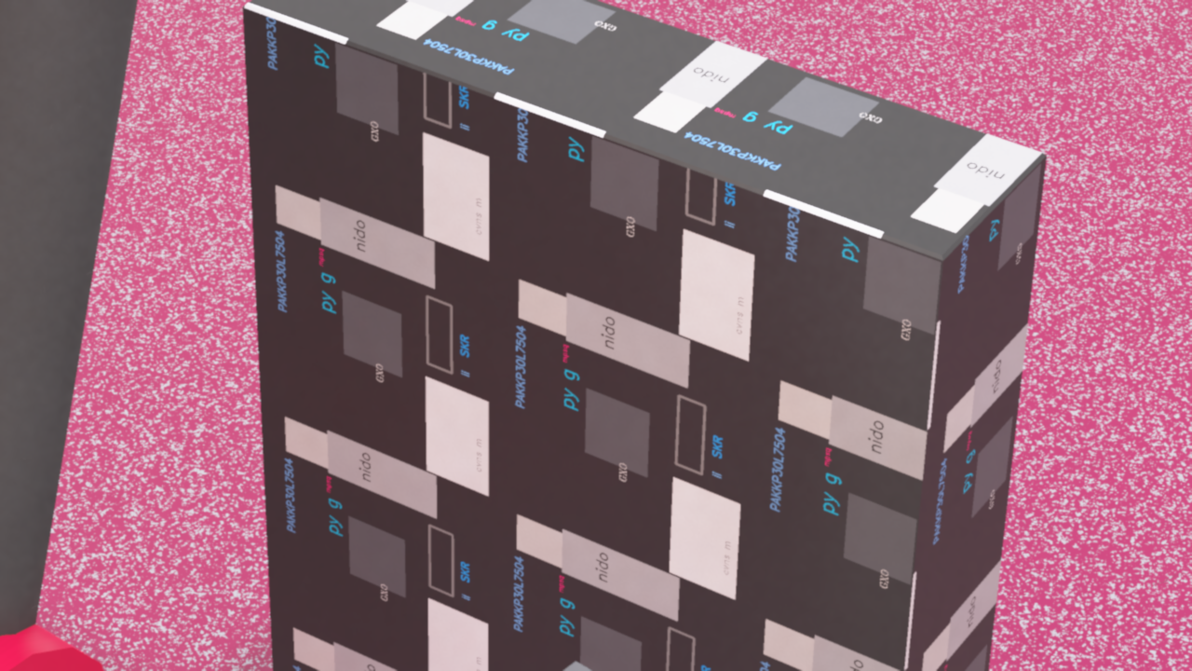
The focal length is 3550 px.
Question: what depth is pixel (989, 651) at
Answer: 0.966m from the camera.

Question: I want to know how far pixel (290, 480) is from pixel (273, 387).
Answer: roughly 0.032m

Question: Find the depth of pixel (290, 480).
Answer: Depth: 1.008m.

